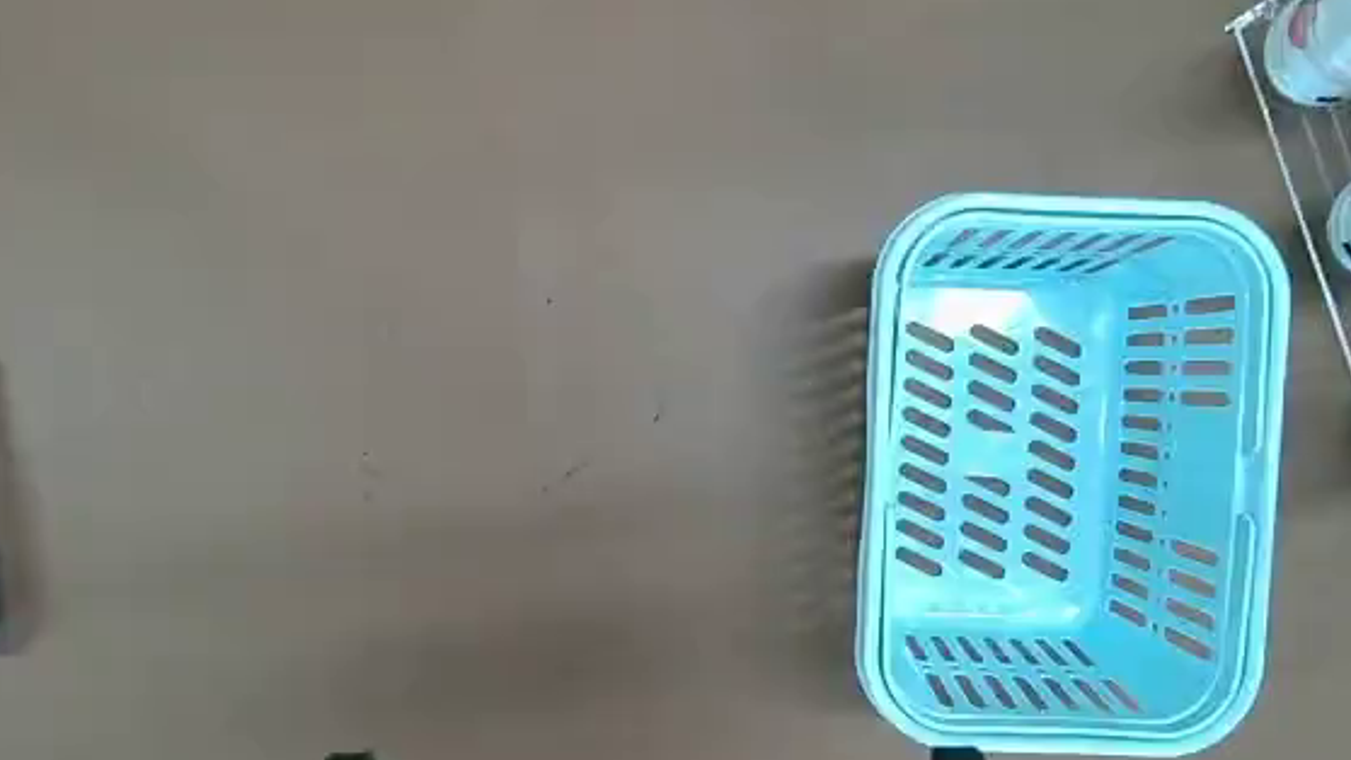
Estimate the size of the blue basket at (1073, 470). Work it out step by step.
Actual span ≈ 27.3 cm
Edges: (1049, 753), (1072, 197)
Span in pixels = √((1072 - 1049)² + (753 - 197)²) = 556 px
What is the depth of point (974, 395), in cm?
60.1
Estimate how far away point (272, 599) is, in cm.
61.2
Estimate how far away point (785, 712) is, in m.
0.62
